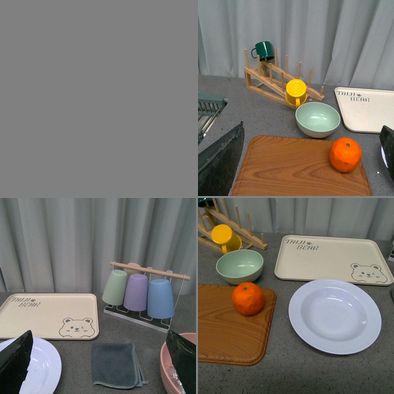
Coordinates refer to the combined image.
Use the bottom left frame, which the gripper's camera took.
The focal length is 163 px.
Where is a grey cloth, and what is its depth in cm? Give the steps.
Pixel: (115, 365)
Edge pixels: (91, 366), (139, 366)
Size in pixels = 139 - 91 = 48 px
Actual size ~ 12.3 cm
Depth = focal length * actual size / size in pixels = 163 * 12.3 / 48 = 41.8 cm
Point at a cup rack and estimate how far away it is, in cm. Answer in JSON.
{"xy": [150, 270], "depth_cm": 52.7}
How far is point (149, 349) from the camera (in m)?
0.463
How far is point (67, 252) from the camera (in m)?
0.663
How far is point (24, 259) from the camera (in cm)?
70.2
